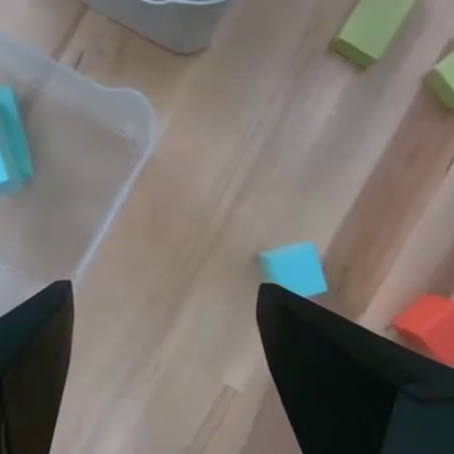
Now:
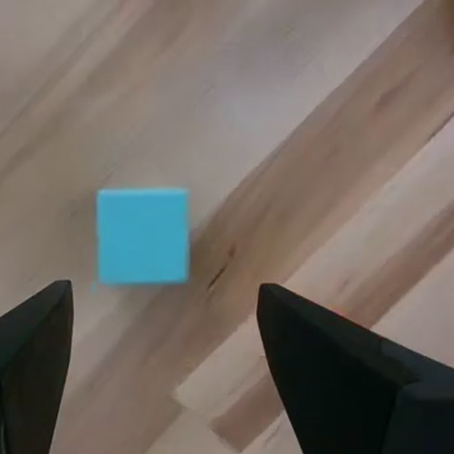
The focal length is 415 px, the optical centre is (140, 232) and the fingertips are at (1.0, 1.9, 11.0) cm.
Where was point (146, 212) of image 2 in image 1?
[295, 259]
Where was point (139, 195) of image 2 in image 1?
[289, 251]
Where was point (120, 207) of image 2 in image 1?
[281, 259]
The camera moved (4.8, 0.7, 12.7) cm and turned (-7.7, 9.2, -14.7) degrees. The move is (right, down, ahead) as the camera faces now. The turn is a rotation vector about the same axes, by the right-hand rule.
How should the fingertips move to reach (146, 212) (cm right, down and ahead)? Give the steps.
Same point in image 1: (295, 259)
Lens distortion: small
With the camera's turn undone = (295, 259) rotated by (7.7, -9.2, 14.7) degrees = (219, 232)
Parallax in x = 219 - 146 = 73 px
Pixels from centre = 219 - 140 = 79 px
Depth = (focal length * move right - pixels from centre * move ahead) / parallax = (415 * 4.8 - 79 * 12.7) / 73 = (1992 - 1003.3) / 73 = 988.7 / 73 = 13.5 cm
Right of the camera = (x - centre x) * depth / focal length = (146 - 140) * 13.5 / 415 = 0.2 cm
Down from the camera = (y - centre y) * depth / focal length = (212 - 232) * 13.5 / 415 = -0.7 cm
From the fingertips = (right, down, depth) - fingertips = (0.2, -0.7, 13.5) - (1.0, 1.9, 11.0) = (-0.8, -2.6, 2.5) cm
Between the fingers? no
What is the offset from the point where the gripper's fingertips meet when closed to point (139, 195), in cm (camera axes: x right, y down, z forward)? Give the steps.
Same point in image 1: (289, 251)
Lens distortion: small
With the camera's turn undone = (289, 251) rotated by (7.7, -9.2, 14.7) degrees = (215, 223)
Parallax in x = 215 - 139 = 76 px
Pixels from centre = 215 - 140 = 75 px
Depth = (focal length * move right - pixels from centre * move ahead) / parallax = (415 * 4.8 - 75 * 12.7) / 76 = (1992 - 952.5) / 76 = 1039.5 / 76 = 13.7 cm
Right of the camera = (x - centre x) * depth / focal length = (139 - 140) * 13.7 / 415 = 0.0 cm
Down from the camera = (y - centre y) * depth / focal length = (195 - 232) * 13.7 / 415 = -1.2 cm
From the fingertips = (right, down, depth) - fingertips = (0.0, -1.2, 13.7) - (1.0, 1.9, 11.0) = (-1.0, -3.1, 2.7) cm
Between the fingers? no
